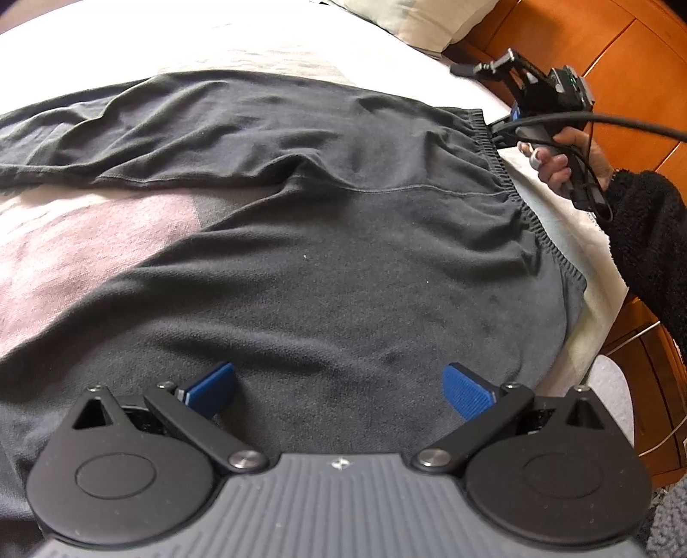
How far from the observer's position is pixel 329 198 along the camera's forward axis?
0.218 m

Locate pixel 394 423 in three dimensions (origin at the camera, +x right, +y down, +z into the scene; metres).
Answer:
(0.029, 0.071, 0.159)

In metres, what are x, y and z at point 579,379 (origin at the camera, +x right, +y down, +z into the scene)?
(0.221, 0.083, 0.227)

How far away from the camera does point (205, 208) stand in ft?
0.626

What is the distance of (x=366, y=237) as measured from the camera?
8.47 inches

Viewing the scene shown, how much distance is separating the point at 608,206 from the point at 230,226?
15.05 inches

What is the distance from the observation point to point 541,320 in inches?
9.28

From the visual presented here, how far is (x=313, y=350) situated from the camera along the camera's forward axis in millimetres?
163

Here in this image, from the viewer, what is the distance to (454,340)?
0.650 ft

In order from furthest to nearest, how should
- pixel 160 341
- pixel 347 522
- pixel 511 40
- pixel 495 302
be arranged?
pixel 511 40 → pixel 495 302 → pixel 160 341 → pixel 347 522

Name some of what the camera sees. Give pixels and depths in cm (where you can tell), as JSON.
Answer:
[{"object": "waistband", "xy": [515, 202], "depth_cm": 30.0}, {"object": "dark grey pants", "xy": [344, 241], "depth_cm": 20.8}, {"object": "fuzzy black sleeve", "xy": [649, 241]}, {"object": "bed", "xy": [86, 241], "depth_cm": 15.3}]

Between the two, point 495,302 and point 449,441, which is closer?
point 449,441

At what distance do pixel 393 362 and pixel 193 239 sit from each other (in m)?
0.134

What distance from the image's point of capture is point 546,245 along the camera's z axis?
28.5 cm

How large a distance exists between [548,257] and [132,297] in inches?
13.83

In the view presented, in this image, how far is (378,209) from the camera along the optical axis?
0.232 meters

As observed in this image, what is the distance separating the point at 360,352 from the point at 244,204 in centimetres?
12.0

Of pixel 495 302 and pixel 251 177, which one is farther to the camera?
pixel 495 302
